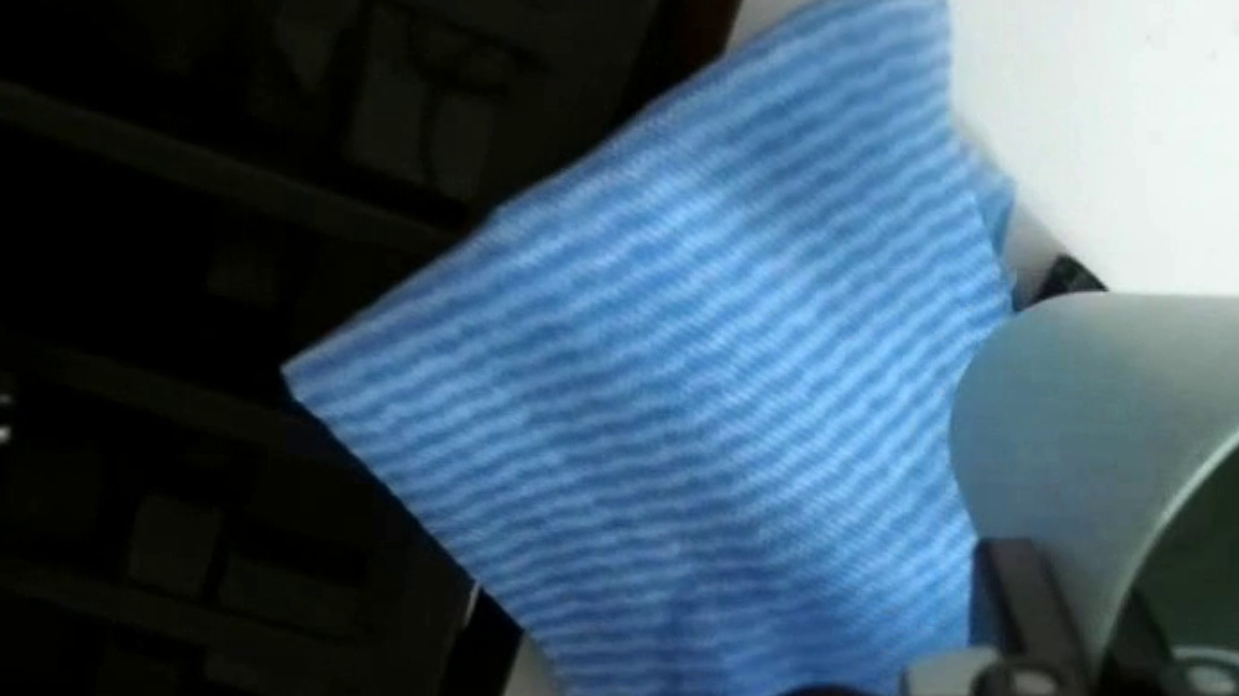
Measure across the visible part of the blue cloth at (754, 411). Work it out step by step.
True span ~ 14.7 cm
Edge pixels: (490, 592), (997, 246)
Span in the image = sqrt((997 - 490)**2 + (592 - 246)**2) = 614 px
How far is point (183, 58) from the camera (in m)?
0.304
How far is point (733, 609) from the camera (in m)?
0.303
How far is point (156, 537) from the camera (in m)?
0.340
